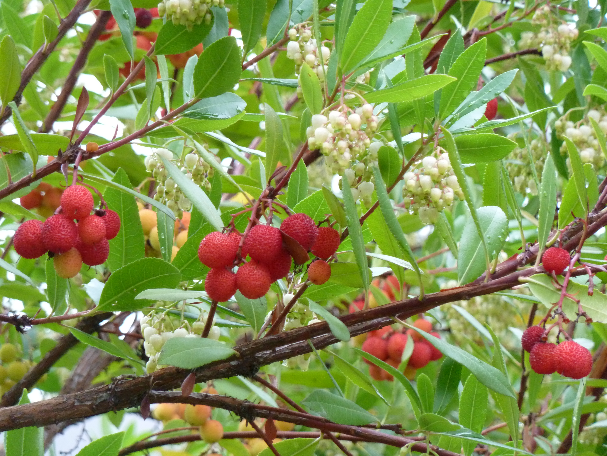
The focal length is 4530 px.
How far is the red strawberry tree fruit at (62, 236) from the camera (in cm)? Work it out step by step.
Endpoints: (59, 213), (60, 253)
Physical size ≈ 2.3 cm
Size in pixels = sqrt((60 - 59)^2 + (253 - 213)^2) = 40 px
Depth = focal length * physical size / size in pixels = 4530 * 2.3 / 40 = 260.5 cm
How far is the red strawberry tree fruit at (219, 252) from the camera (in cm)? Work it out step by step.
Endpoints: (198, 249), (238, 249)
Physical size ≈ 2.1 cm
Size in pixels = 238 - 198 = 40 px
Depth = focal length * physical size / size in pixels = 4530 * 2.1 / 40 = 237.8 cm
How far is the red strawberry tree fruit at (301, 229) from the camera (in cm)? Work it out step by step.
Endpoints: (284, 219), (313, 244)
Physical size ≈ 2.2 cm
Size in pixels = sqrt((313 - 284)^2 + (244 - 219)^2) = 38 px
Depth = focal length * physical size / size in pixels = 4530 * 2.2 / 38 = 262.3 cm
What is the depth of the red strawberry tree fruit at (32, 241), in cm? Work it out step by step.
Endpoints: (30, 219), (30, 258)
Physical size ≈ 2.2 cm
Size in pixels = 258 - 219 = 39 px
Depth = focal length * physical size / size in pixels = 4530 * 2.2 / 39 = 255.5 cm
